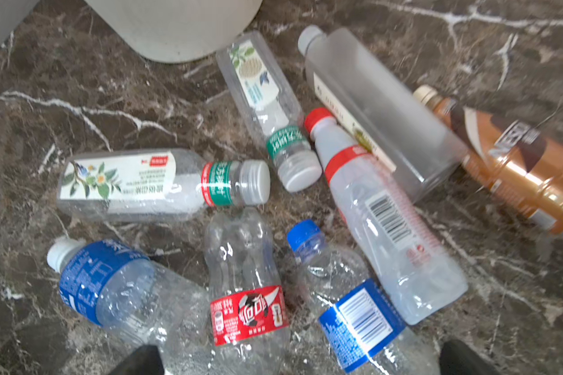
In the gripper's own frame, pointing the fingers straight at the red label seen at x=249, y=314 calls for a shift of 0.037 meters left and 0.096 meters down.
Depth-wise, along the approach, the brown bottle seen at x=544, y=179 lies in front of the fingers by 0.139 meters.
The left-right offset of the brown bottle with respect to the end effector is 0.185 meters right.
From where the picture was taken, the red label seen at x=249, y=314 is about 0.227 meters away.
